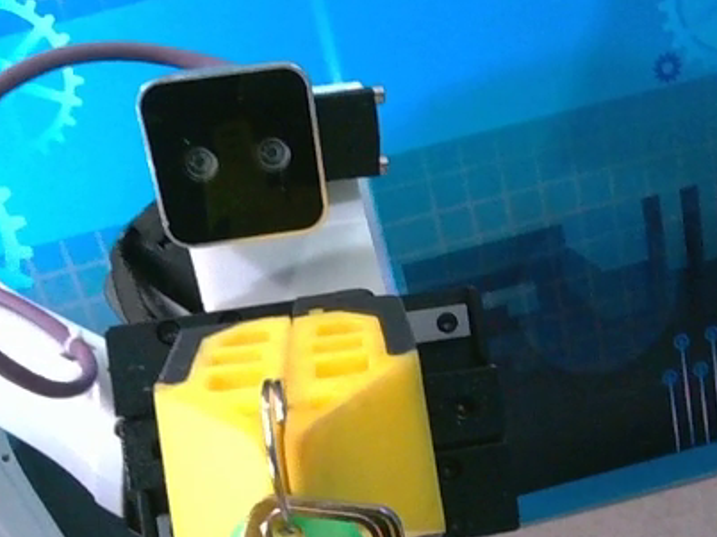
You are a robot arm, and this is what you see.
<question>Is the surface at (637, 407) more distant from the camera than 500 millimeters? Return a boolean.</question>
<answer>True</answer>
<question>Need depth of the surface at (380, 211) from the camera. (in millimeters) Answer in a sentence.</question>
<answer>The surface at (380, 211) lies at roughly 723 millimeters from the camera.</answer>
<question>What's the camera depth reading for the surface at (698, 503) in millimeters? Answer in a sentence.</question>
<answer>The distance between the lens and the surface at (698, 503) is 684 millimeters.</answer>
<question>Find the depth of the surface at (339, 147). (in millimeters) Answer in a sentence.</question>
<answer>The camera's distance to the surface at (339, 147) comes out to 185 millimeters.</answer>
